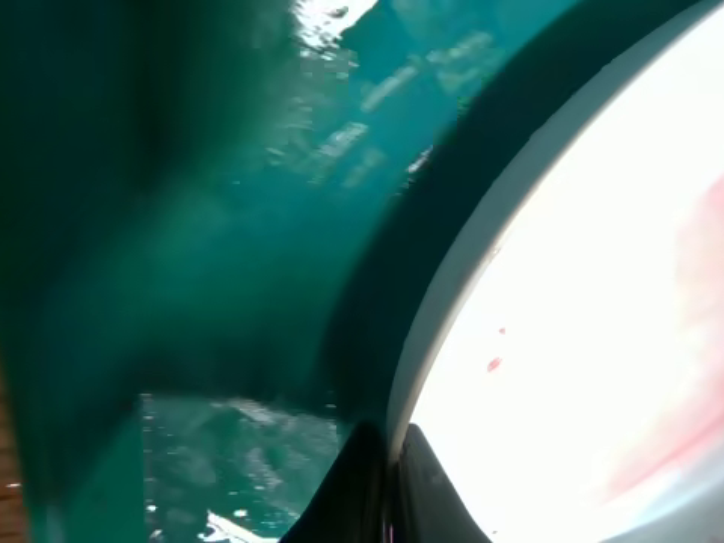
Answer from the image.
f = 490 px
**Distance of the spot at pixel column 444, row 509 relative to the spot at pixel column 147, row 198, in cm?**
5.8 cm.

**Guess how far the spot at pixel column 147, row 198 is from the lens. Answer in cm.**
7.1 cm.

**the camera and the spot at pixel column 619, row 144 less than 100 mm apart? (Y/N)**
Y.

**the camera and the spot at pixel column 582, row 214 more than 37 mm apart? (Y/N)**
Y.

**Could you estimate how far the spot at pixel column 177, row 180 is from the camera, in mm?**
71 mm.

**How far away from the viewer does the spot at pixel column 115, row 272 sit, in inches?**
3.0 in.

